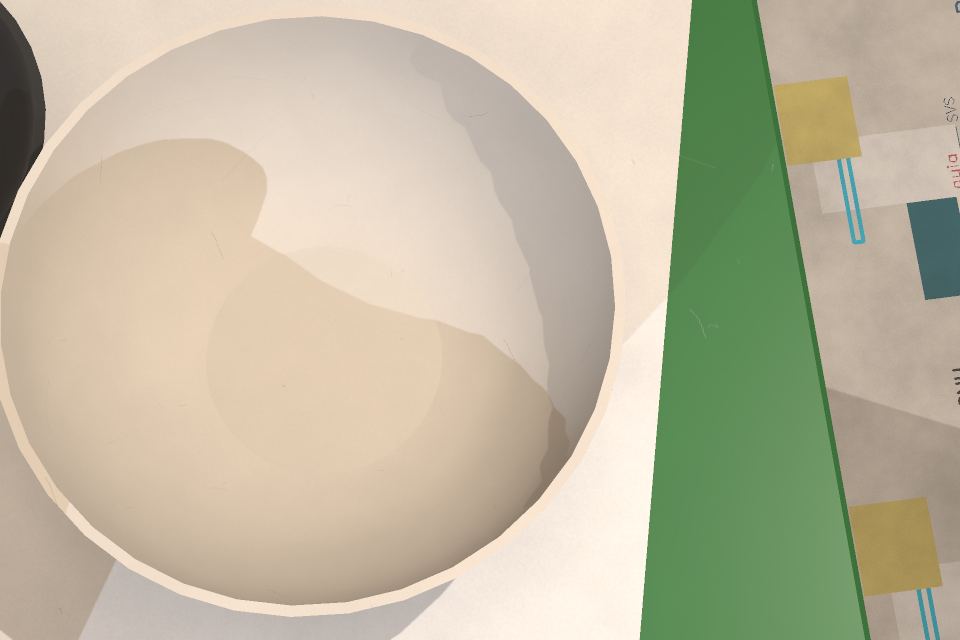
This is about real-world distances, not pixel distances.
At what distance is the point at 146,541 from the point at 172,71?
134mm

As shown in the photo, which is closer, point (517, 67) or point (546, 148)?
point (546, 148)

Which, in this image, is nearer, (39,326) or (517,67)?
(39,326)

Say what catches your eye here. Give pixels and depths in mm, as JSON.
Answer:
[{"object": "bowl", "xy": [308, 311], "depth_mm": 702}]

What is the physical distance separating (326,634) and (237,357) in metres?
0.086

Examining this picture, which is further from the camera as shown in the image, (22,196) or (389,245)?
(389,245)

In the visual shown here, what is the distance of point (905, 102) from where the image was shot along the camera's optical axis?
63.85 inches

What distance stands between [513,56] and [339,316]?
100 millimetres

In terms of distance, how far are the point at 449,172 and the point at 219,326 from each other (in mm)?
82

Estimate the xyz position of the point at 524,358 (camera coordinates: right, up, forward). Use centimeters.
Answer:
(1.3, -1.1, 68.4)

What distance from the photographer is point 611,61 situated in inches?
28.65

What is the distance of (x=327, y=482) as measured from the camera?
27.03 inches

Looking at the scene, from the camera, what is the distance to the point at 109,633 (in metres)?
0.680

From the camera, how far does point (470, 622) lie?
0.679 m

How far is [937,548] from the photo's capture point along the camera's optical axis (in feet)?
5.031

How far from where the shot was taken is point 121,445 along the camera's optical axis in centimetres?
67.3

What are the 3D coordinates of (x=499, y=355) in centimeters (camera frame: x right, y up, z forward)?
(0.6, -1.0, 69.1)

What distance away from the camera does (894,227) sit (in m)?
1.596
